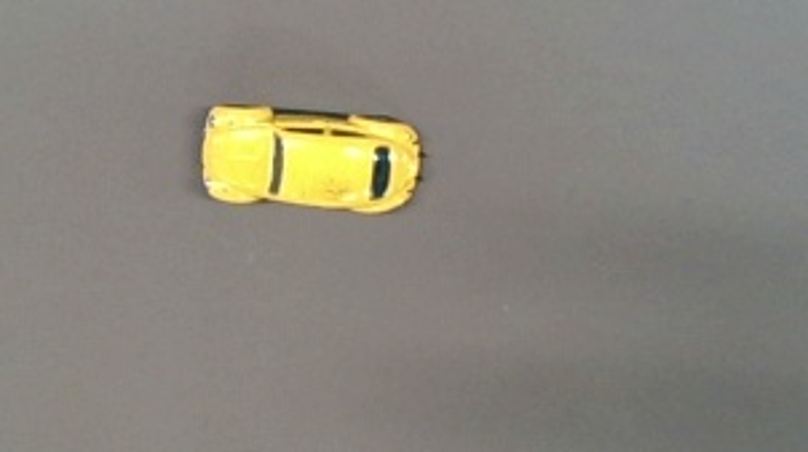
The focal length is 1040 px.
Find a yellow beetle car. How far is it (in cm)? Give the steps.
Position in the image: (290, 156)
Edge pixels: (204, 151), (418, 167)
Span in pixels = √((418 - 204)² + (167 - 151)²) = 215 px
Actual span ≈ 10.3 cm
Depth = focal length × actual span / span in pixels = 1040 × 10.3 / 215 = 49.8 cm
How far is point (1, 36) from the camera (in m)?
0.519
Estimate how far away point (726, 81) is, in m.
0.503
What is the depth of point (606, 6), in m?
0.498
